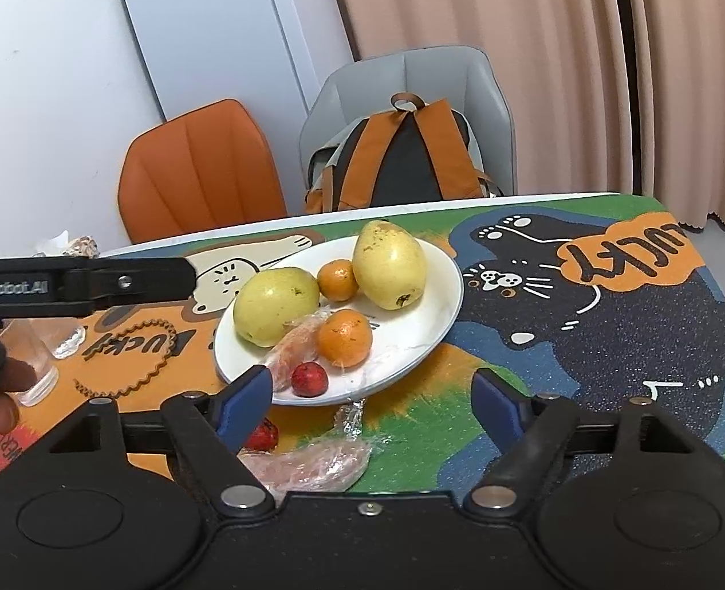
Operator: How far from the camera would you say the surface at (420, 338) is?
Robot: It's 31.7 cm away.
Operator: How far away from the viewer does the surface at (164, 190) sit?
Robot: 111.2 cm, roughly.
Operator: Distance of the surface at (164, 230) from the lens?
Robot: Its depth is about 112.7 cm.
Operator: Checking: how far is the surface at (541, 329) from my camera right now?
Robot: Close to 30.9 cm.
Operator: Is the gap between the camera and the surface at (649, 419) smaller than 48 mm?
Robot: No.
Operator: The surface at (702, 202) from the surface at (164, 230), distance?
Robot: ~197.5 cm
